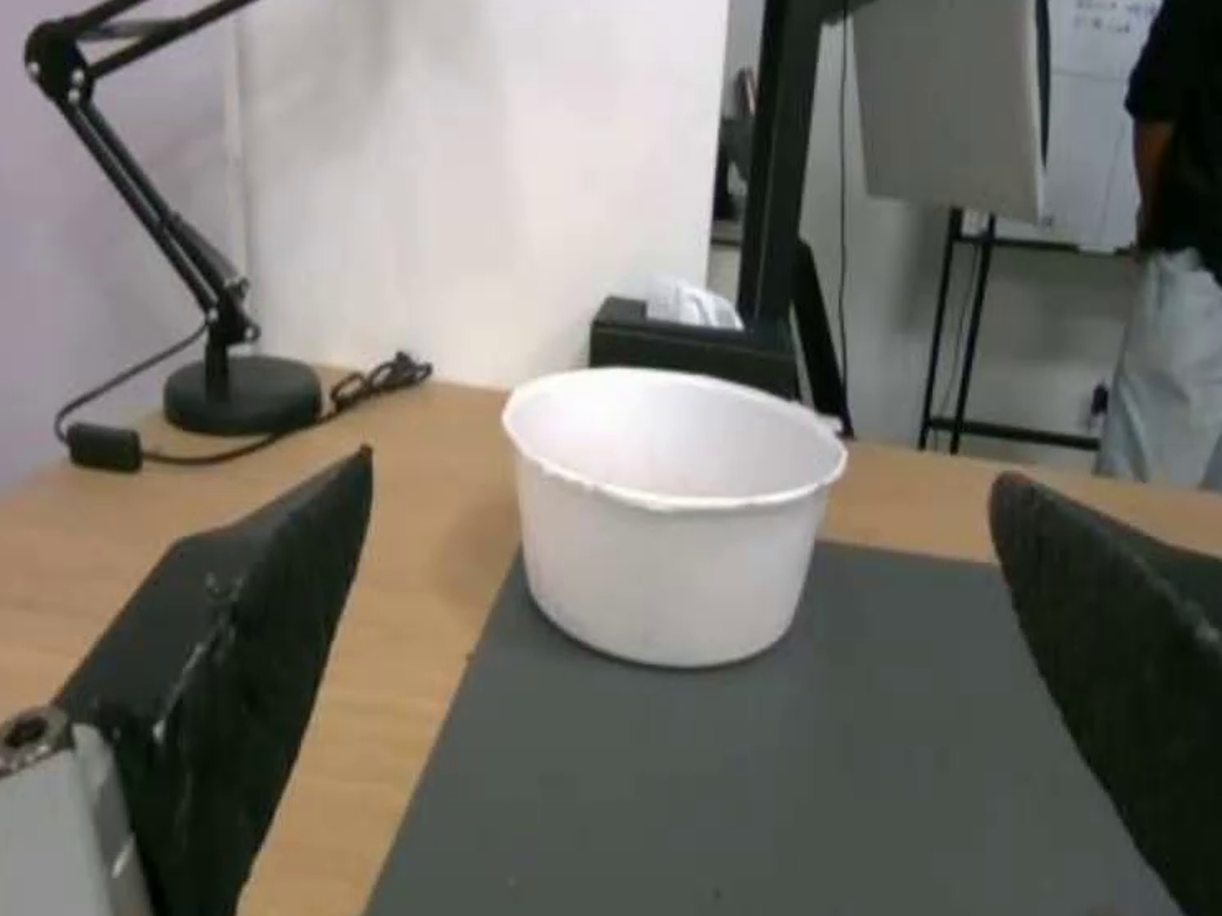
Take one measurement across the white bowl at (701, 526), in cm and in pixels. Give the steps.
Actual span: about 18.0 cm
Edges: (519, 479), (810, 555)
Span in the image = sqrt((810 - 519)^2 + (555 - 479)^2) = 301 px
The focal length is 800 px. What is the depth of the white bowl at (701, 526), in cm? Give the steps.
Depth = focal length * actual span / span in the image = 800 * 18.0 / 301 = 47.8 cm
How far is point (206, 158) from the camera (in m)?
0.88
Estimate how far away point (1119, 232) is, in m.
2.60
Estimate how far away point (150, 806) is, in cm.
7.5
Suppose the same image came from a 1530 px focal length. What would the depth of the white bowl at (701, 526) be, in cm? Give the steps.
Depth = focal length * actual span / span in the image = 1530 * 18.0 / 301 = 91.5 cm
